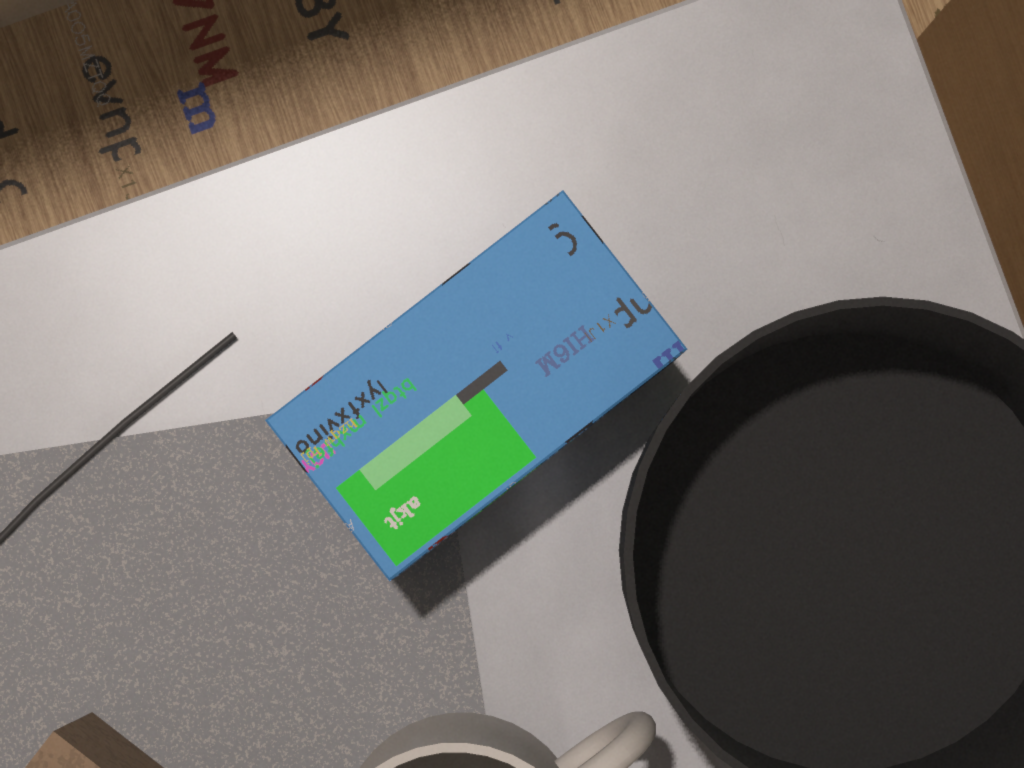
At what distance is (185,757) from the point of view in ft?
2.893

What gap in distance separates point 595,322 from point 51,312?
21.1cm

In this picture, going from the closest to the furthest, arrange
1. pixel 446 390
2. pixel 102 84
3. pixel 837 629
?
pixel 446 390
pixel 837 629
pixel 102 84

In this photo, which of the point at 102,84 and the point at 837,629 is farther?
the point at 102,84

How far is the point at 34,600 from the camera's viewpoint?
0.885m

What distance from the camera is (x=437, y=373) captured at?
81.6 cm

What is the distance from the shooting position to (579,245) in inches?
32.20

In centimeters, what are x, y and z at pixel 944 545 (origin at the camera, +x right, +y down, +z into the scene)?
(15.7, 5.9, 88.3)

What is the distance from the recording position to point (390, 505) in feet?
2.669

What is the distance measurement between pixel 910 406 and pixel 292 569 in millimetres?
233

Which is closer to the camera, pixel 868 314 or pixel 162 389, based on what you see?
pixel 868 314

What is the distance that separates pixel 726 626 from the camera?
34.71 inches

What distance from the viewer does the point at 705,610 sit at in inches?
34.73

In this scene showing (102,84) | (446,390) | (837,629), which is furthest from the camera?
(102,84)

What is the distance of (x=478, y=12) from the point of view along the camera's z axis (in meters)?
1.578

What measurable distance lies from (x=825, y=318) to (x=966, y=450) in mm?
99

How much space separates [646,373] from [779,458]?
3.62 inches

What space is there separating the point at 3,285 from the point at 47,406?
0.156ft

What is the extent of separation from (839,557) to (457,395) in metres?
0.164

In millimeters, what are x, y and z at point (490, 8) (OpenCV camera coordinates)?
(-14, -244, 1578)

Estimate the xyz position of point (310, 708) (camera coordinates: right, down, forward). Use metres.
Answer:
(-0.073, 0.118, 0.883)

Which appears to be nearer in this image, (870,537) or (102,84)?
(870,537)

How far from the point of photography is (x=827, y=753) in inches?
34.62
